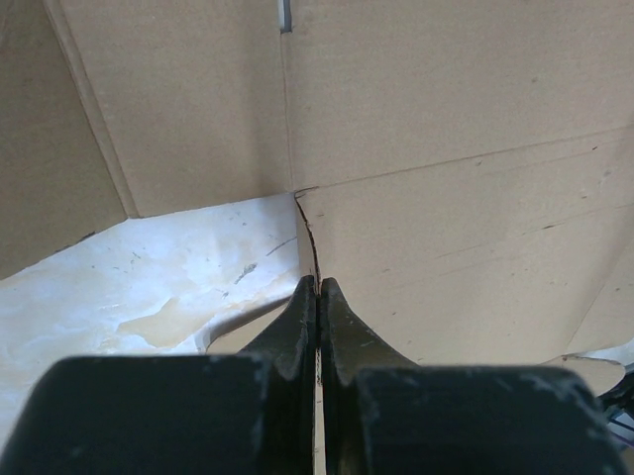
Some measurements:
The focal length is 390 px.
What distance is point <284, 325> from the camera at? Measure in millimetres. 99
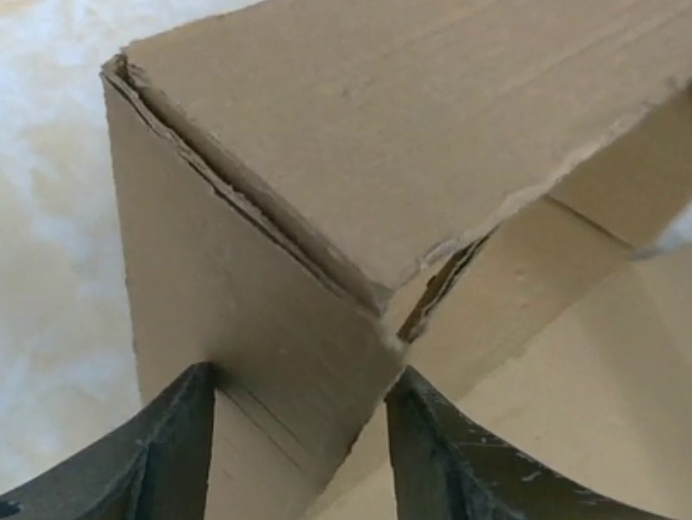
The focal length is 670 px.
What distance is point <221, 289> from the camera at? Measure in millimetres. 120
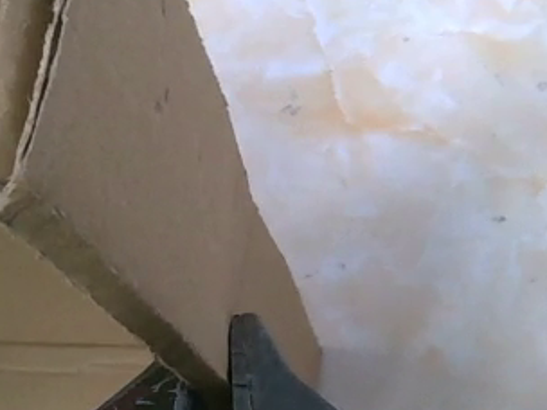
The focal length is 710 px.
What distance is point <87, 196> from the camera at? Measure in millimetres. 78
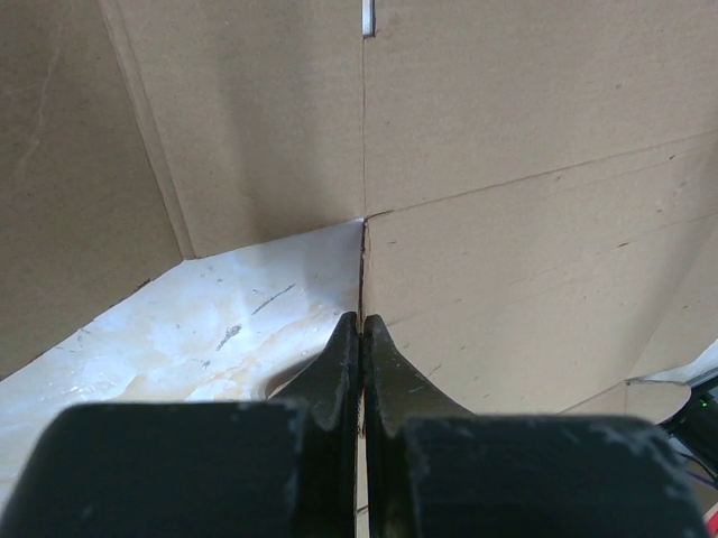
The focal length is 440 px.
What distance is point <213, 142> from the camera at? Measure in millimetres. 124
